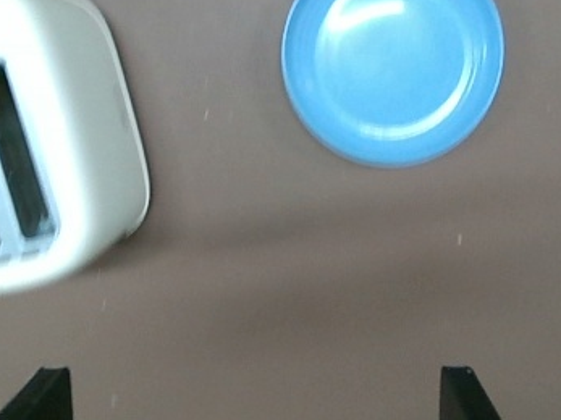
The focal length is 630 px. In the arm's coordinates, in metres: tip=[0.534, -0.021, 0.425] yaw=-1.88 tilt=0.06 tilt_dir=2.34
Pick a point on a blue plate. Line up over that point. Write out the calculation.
Blue plate: at (395, 39)
Spot straight below the gripper: (300, 144)
Offset right in the image ≈ 0.088 m
Offset up in the image ≈ 0.096 m
Image right, in the arm's axes = (cos(yaw), sin(yaw)) = (cos(-1.88), sin(-1.88)) = (-0.304, -0.953)
Image up, in the arm's axes = (-sin(yaw), cos(yaw)) = (0.953, -0.304)
Move = offset right × image right + offset up × image up = 0.088 × (-0.304, -0.953) + 0.096 × (0.953, -0.304) = (0.065, -0.113) m
Goal = tip + move = (0.534, -0.021) + (0.065, -0.113) = (0.599, -0.134) m
Distance to move = √(0.065² + (-0.113)²) = 0.130 m
Lined up before the move (within 0.02 m)? 0.130 ≥ 0.02, so no
